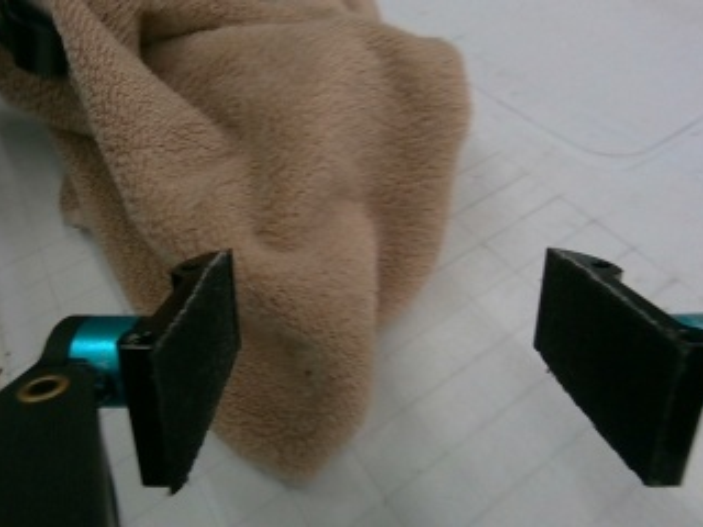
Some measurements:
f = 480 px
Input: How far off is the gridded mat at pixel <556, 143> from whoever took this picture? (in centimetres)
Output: approximately 24.4 centimetres
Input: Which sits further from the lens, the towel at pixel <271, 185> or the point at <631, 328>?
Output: the towel at pixel <271, 185>
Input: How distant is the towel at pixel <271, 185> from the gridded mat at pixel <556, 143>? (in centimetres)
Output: approximately 16.5 centimetres
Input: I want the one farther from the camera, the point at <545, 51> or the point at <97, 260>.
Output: the point at <545, 51>
